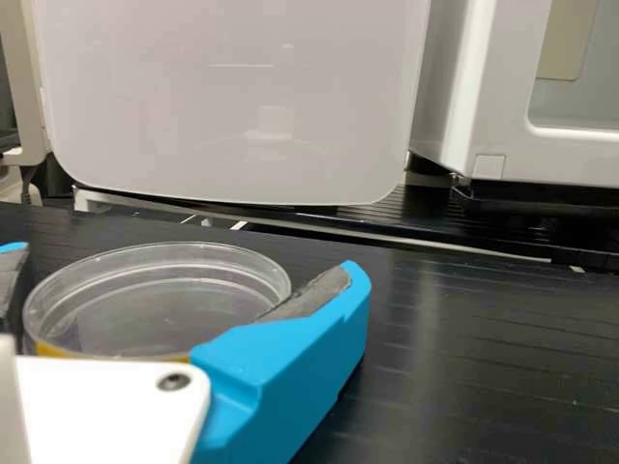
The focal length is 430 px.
Need depth of pixel <490, 73> from the camera.
1: 0.432 m 2: 0.704 m 3: 1.146 m 4: 0.266 m
4
Need depth of pixel <531, 21> from the camera.
1: 0.254 m 2: 0.433 m
1
Need depth of pixel <599, 25> from the camera.
1: 0.488 m 2: 0.815 m 3: 2.278 m 4: 1.363 m
1
Need depth of pixel <539, 31> from the camera.
1: 0.146 m 2: 0.255 m
2
Need depth of pixel <471, 130> from the camera.
1: 0.280 m 2: 0.059 m 3: 0.129 m
1
Need depth of pixel <602, 15> from the camera.
1: 0.483 m 2: 0.783 m
1
Calculate the distance from pixel <471, 130> to pixel <531, 21>.
1: 0.038 m 2: 0.067 m
2
How far away does pixel <596, 14> sit from the point where this was shot?
1: 0.484 m 2: 1.016 m 3: 0.110 m 4: 0.230 m
1
